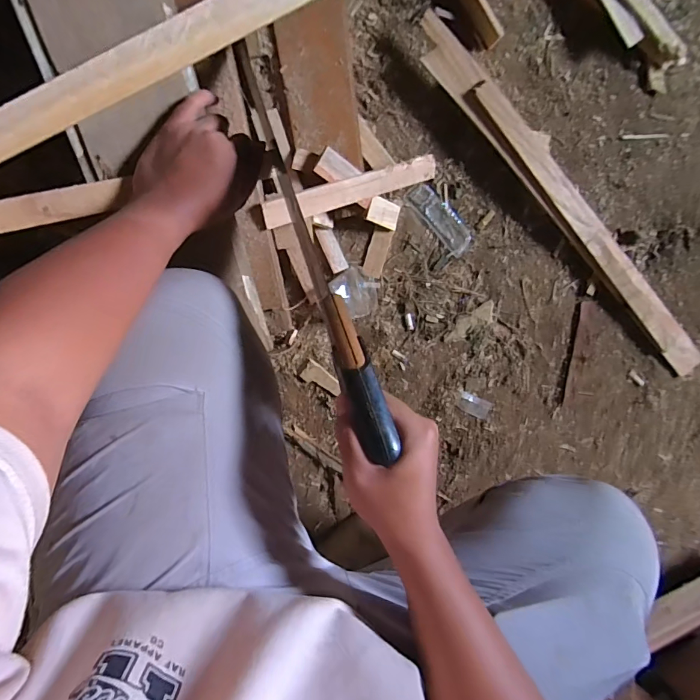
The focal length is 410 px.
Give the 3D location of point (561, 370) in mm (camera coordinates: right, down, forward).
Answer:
(381, 37, 734)

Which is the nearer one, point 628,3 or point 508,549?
point 508,549

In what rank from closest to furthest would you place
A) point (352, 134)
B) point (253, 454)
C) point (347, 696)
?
point (347, 696), point (253, 454), point (352, 134)

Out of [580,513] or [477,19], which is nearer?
[580,513]

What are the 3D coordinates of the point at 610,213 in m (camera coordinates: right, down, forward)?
(0.430, -0.226, 0.674)

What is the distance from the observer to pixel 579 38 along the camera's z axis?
0.635 m

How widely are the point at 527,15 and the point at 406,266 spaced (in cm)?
40.5

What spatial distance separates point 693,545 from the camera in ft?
2.665

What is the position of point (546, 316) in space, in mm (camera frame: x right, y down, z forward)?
(340, -59, 706)

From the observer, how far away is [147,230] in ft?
1.161

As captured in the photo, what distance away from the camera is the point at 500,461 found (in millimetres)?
754

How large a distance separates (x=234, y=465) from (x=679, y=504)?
89.9 centimetres

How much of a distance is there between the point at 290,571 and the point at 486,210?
586 millimetres

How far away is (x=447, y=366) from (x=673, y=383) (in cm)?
43.5

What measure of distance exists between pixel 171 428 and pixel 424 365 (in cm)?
45.9

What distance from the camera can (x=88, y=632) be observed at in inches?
9.69

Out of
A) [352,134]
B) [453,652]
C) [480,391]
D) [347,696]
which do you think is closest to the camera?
[347,696]

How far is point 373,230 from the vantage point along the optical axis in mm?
646

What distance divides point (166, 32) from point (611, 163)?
0.652m

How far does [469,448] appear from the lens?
741mm

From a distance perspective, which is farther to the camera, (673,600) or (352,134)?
(673,600)

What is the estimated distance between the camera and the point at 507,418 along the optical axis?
0.740m

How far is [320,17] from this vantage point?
19.82 inches
